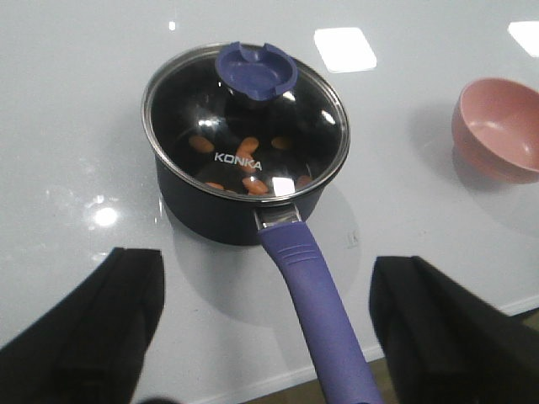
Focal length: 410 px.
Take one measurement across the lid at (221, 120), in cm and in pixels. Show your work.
True size ≈ 17.0 cm
Edges: (143, 107), (348, 142)
Size in the image = √((348 - 143)² + (142 - 107)²) = 208 px
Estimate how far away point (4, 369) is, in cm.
6.7
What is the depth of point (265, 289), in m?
0.359
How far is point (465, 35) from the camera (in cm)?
63.1
